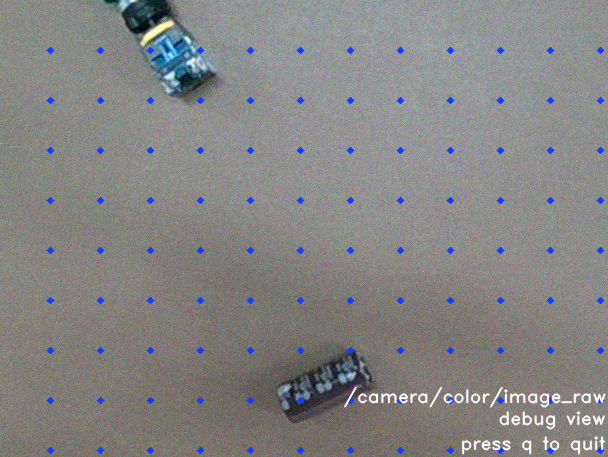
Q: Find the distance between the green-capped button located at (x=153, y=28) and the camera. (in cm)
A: ~48.7 centimetres
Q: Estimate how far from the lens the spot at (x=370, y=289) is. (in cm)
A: ~53.1 centimetres
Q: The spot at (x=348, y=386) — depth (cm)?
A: ~51.9 centimetres
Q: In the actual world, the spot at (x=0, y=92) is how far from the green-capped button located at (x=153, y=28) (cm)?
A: ~12.6 centimetres
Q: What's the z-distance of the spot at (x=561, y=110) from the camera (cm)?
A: ~50.8 centimetres
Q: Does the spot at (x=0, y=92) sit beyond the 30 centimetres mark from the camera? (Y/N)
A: Y
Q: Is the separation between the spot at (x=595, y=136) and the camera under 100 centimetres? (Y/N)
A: Y
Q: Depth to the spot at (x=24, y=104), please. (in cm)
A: ~53.3 centimetres
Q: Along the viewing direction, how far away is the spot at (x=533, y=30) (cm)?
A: ~50.3 centimetres
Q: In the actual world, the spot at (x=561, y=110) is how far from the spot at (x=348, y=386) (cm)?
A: ~23.0 centimetres
